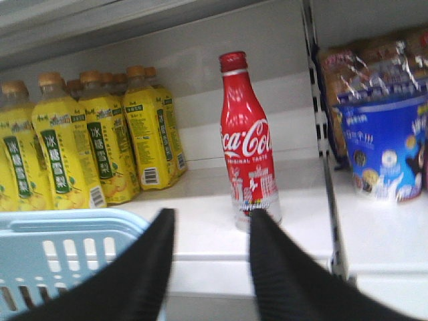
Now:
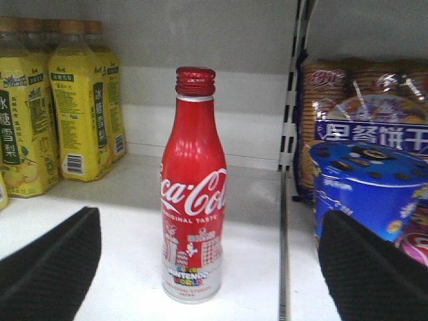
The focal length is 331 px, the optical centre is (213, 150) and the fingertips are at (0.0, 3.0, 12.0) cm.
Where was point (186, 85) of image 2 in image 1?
[227, 63]
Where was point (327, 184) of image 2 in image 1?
[349, 124]
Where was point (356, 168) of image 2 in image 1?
[368, 102]
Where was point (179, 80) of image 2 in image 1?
[222, 63]
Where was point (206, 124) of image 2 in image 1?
[246, 88]
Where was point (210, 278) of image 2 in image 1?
[272, 208]
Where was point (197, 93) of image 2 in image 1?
[235, 67]
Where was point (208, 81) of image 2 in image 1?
[241, 59]
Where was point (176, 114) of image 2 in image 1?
[223, 86]
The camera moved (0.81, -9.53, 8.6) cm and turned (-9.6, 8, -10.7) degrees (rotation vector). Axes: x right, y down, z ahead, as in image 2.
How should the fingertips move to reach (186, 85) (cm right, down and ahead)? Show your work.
Match in image 1: (227, 63)
Lens distortion: small
Corrected for the turn = (227, 63) rotated by (9.6, -8, 10.7) degrees = (203, 1)
Shift in y = 1 − 85 = -84 px
Pixels from centre = 1 − 150 = -149 px
Depth = (focal length × move down − pixels from centre × move ahead) / shift = (331 × (-9.53) − (-149) × 8.6) / (-84) = (-3154.43 − (-1281.4)) / (-84) = -1873.03 / (-84) = 22.3 cm
Right of the camera = (x − centre x) × depth / focal length = (186 − 213) × 22.3 / 331 = -1.8 cm
Down from the camera = (y − centre y) × depth / focal length = (85 − 150) × 22.3 / 331 = -4.4 cm
From the fingertips = (right, down, depth) − fingertips = (-1.8, -4.4, 22.3) − (0.0, 3.0, 12.0) = (-1.8, -7.4, 10.3) cm
Between the fingers? no
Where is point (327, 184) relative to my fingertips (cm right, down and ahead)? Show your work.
Match in image 1: (349, 124)
Lens distortion: small
Corrected for the turn = (349, 124) rotated by (9.6, -8, 10.7) degrees = (307, 91)
Shift in y = 91 − 184 = -93 px
Pixels from centre = 91 − 150 = -59 px
Depth = (focal length × move down − pixels from centre × move ahead) / shift = (331 × (-9.53) − (-59) × 8.6) / (-93) = (-3154.43 − (-507.4)) / (-93) = -2647.03 / (-93) = 28.5 cm
Right of the camera = (x − centre x) × depth / focal length = (327 − 213) × 28.5 / 331 = 9.8 cm
Down from the camera = (y − centre y) × depth / focal length = (184 − 150) × 28.5 / 331 = 2.9 cm
From the fingertips = (right, down, depth) − fingertips = (9.8, 2.9, 28.5) − (0.0, 3.0, 12.0) = (9.8, -0.1, 16.5) cm
Between the fingers? no
